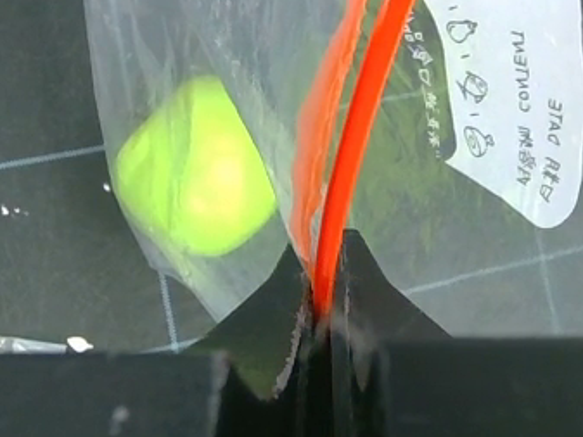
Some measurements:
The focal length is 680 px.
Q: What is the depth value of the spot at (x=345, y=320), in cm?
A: Maybe 9.8 centimetres.
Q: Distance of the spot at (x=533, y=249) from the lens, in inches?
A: The spot at (x=533, y=249) sits about 10.9 inches away.
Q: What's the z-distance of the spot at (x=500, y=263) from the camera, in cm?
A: 27.4 centimetres from the camera.
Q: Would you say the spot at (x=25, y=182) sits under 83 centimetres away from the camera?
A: yes
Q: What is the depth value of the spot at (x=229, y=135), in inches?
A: That's 9.1 inches.
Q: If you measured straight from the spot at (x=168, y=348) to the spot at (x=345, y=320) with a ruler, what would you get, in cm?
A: That's roughly 27.9 centimetres.
